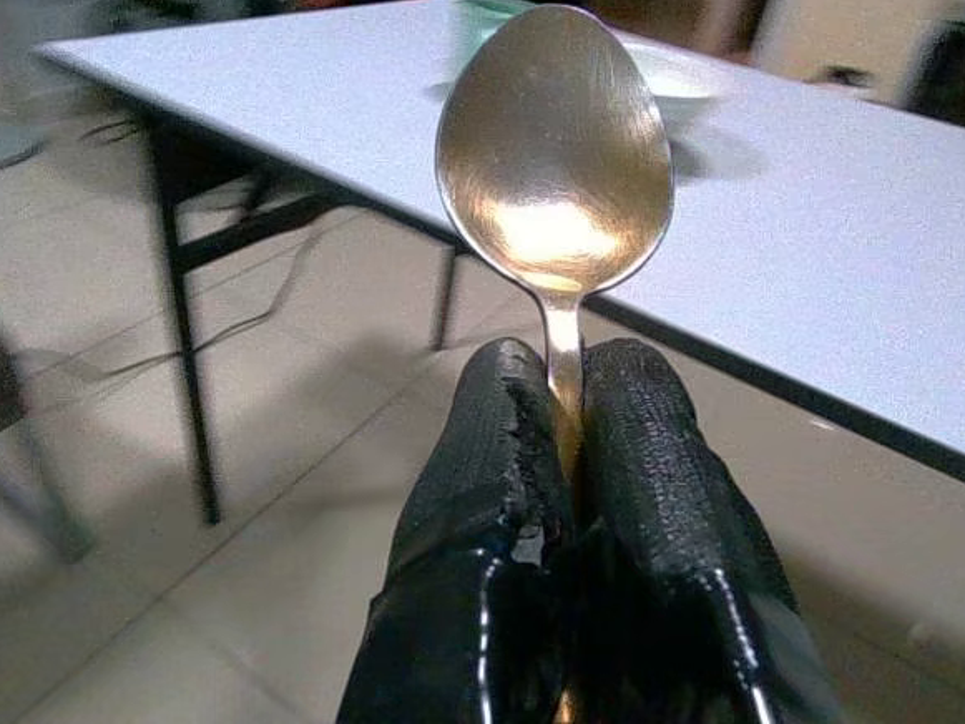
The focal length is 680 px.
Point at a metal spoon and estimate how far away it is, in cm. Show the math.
Location: (555, 160)
Edge pixels: (495, 268), (674, 188)
Apparent span = √((674 − 495)² + (268 − 188)²) = 196 px
Real span ≈ 3.7 cm
Distance = focal length × real span / apparent span = 680 × 3.7 / 196 = 12.8 cm
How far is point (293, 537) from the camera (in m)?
0.93
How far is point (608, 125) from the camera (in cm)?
12.4
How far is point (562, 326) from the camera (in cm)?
11.4
